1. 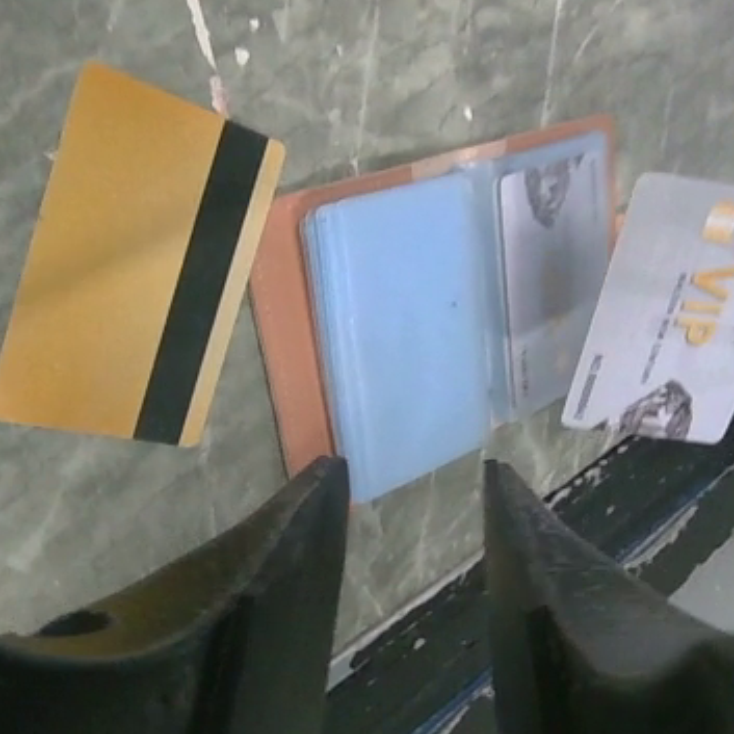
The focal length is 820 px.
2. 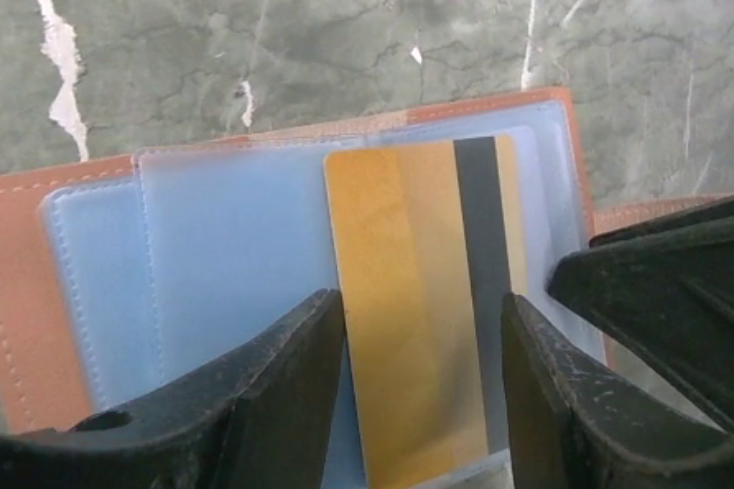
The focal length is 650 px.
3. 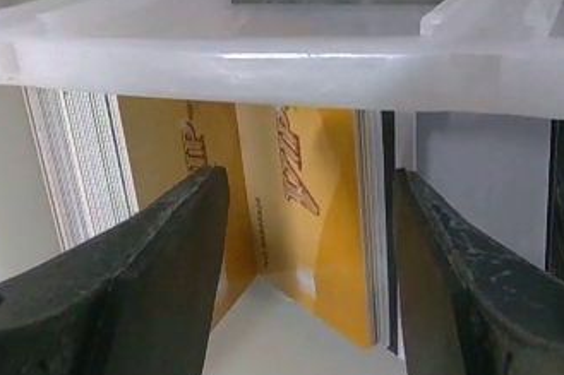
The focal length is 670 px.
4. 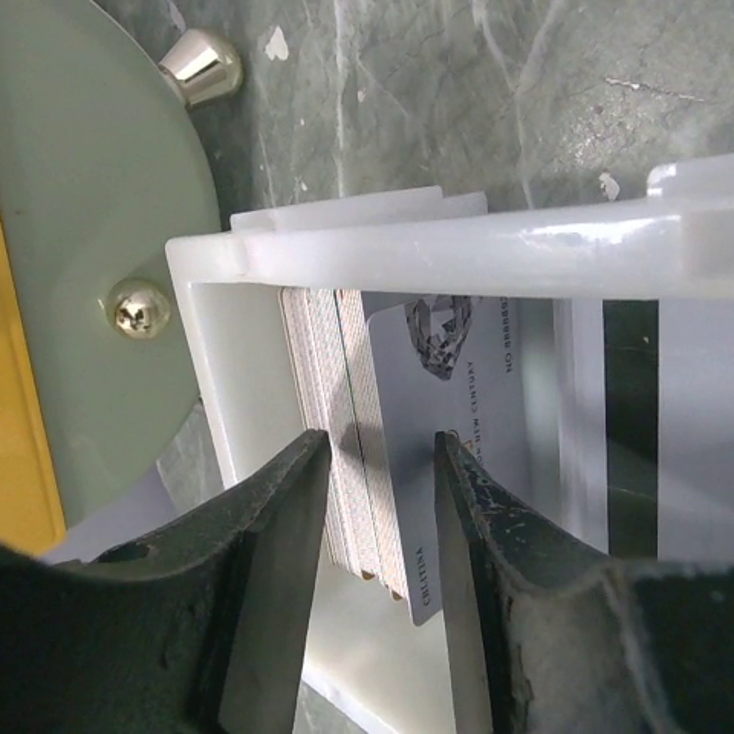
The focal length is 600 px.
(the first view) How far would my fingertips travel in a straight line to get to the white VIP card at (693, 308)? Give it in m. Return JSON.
{"value_m": 0.116}
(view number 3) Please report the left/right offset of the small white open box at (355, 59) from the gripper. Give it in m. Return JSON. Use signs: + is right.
{"right_m": 0.002}
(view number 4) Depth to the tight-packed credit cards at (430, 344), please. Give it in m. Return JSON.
{"value_m": 0.136}
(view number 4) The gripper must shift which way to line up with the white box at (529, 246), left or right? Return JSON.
{"value": "right"}
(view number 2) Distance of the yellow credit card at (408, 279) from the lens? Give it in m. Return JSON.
{"value_m": 0.161}
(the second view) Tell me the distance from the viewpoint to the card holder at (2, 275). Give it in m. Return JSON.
{"value_m": 0.126}
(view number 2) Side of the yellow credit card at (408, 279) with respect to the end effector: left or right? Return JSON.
{"value": "left"}
